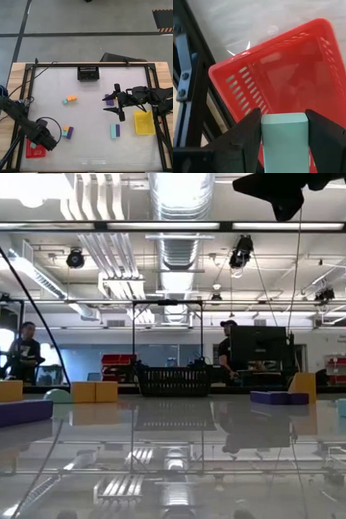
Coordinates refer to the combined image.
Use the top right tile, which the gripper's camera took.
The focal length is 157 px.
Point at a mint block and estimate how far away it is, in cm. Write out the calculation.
Position in the image: (284, 137)
Edge pixels: (262, 144), (308, 142)
Size in pixels = √((308 − 262)² + (144 − 142)²) = 46 px
True size ≈ 2.6 cm
Depth = focal length × true size ÷ size in pixels = 157 × 2.6 ÷ 46 = 8.9 cm
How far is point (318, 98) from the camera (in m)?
0.212
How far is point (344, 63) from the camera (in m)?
0.185
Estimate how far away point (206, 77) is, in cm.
20.2
